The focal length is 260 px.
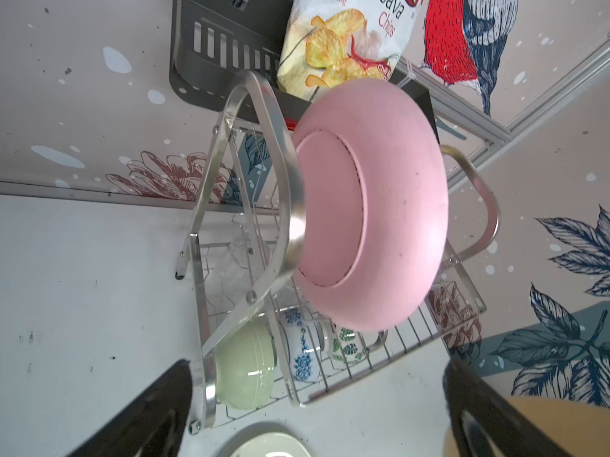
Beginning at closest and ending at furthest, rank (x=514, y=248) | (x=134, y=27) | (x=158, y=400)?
1. (x=158, y=400)
2. (x=134, y=27)
3. (x=514, y=248)

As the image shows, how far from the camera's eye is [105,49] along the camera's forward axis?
348mm

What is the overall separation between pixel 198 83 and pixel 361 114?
0.169 meters

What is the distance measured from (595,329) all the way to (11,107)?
1.112 m

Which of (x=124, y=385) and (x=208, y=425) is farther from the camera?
(x=124, y=385)

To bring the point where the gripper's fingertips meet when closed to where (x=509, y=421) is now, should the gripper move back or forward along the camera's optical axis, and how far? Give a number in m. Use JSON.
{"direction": "back", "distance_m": 0.032}

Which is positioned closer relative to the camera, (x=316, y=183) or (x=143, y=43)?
(x=316, y=183)

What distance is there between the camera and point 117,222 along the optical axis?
0.489 m

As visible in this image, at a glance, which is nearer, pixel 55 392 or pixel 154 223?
pixel 55 392

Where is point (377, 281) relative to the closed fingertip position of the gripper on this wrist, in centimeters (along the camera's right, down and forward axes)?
(4.3, -1.7, 6.9)

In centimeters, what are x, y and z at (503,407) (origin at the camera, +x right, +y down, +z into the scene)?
(5.3, 4.5, 6.7)

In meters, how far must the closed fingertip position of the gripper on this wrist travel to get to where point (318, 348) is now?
0.317

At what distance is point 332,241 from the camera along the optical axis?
19.7 centimetres

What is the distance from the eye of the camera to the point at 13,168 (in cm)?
44.3

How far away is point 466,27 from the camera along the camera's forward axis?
437 millimetres

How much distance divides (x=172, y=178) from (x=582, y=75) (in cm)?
93.1

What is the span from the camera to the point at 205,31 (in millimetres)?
294

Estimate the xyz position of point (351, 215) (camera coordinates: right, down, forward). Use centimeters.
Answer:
(3.3, -0.9, 17.7)

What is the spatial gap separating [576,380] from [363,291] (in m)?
0.745

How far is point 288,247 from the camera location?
0.153m

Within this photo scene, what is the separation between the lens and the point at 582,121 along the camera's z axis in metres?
0.557

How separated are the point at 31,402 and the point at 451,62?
0.815 m

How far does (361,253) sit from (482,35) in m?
0.537

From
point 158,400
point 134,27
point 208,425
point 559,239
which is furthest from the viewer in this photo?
point 559,239

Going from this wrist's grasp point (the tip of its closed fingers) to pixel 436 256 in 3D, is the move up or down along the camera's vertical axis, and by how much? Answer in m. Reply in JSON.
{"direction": "up", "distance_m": 0.033}

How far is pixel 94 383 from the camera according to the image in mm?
371

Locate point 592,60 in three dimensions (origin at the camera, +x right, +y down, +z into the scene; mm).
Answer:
(635, -346, 529)
